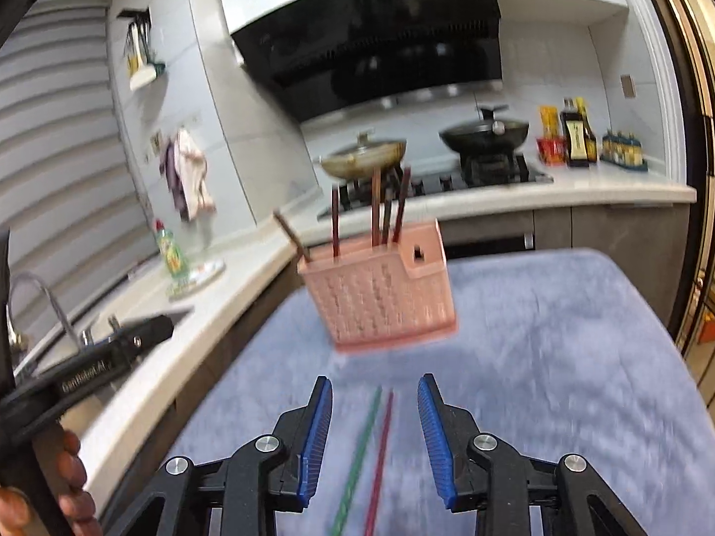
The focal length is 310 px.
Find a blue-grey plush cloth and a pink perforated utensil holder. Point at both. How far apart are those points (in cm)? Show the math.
Blue-grey plush cloth: pixel (561, 362), depth ≈ 30.9 cm
Pink perforated utensil holder: pixel (387, 295), depth ≈ 38.8 cm
Offset in the image plane ≈ 21.7 cm
Depth offset = 38.8 - 30.9 = 7.9 cm
Total distance = √(offset in the image plane² + depth offset²) = √(21.7² + 7.9²) = 23.1 cm
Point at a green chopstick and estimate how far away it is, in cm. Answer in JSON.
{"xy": [341, 518], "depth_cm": 23.3}
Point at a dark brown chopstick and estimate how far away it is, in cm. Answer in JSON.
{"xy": [277, 217], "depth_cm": 40.5}
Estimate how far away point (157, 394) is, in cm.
38.3
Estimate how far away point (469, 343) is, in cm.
39.0
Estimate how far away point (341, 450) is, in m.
0.307
